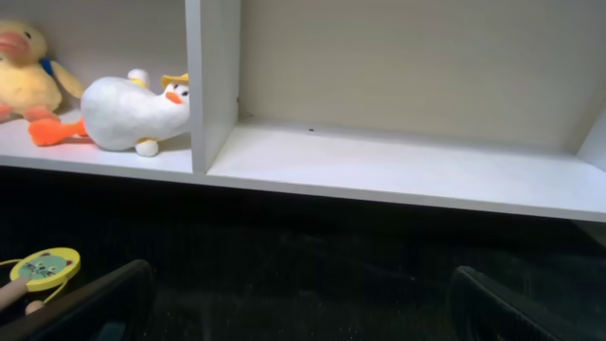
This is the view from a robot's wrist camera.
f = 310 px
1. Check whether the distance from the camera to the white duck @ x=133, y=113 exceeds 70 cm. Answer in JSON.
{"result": false}
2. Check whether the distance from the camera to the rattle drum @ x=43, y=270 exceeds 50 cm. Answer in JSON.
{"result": false}
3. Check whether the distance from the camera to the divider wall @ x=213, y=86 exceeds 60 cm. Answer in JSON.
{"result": false}
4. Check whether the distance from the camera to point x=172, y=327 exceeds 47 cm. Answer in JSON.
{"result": false}
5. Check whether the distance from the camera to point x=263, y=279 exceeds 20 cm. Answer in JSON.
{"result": true}
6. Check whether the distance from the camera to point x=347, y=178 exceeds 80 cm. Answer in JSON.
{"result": false}
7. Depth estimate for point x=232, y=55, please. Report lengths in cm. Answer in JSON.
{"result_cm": 37.2}
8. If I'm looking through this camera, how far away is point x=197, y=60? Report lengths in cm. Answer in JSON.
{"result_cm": 25.7}
